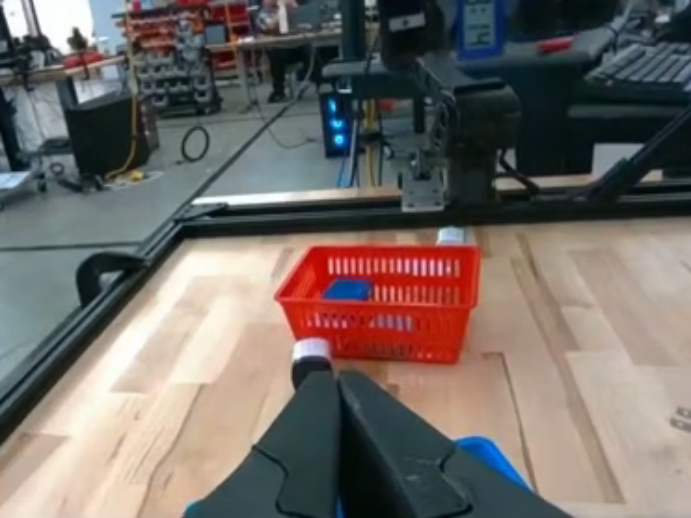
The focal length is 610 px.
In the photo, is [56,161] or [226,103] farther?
[226,103]

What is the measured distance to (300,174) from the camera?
12.105 feet

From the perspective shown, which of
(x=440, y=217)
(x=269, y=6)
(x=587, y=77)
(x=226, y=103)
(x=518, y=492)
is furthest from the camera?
(x=226, y=103)

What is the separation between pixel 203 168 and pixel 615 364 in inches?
158.13

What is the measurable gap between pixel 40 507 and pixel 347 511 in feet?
1.117

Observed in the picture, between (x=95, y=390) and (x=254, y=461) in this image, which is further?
(x=95, y=390)

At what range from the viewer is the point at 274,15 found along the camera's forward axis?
5.076m

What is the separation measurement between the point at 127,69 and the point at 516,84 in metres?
4.559

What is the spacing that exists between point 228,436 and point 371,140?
3.534 ft

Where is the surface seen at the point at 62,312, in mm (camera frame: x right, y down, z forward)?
(-1199, 223, 2429)

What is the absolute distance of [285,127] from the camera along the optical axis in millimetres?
5013

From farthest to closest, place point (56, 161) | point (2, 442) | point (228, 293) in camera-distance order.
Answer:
point (56, 161), point (228, 293), point (2, 442)

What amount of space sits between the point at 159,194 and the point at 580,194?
11.110 feet

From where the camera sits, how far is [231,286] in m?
0.625

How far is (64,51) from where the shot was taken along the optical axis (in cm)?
469.1

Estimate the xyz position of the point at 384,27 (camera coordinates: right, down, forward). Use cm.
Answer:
(3.3, -20.5, 55.0)

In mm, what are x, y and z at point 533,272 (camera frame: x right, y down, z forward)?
(178, 14, 601)

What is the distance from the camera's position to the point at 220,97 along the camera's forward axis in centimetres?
560.9

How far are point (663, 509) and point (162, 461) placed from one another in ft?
0.961

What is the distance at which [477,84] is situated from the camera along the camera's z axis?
686mm

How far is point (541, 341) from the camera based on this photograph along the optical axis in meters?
0.488

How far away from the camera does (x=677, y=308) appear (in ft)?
1.706

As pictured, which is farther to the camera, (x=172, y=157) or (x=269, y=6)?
(x=269, y=6)
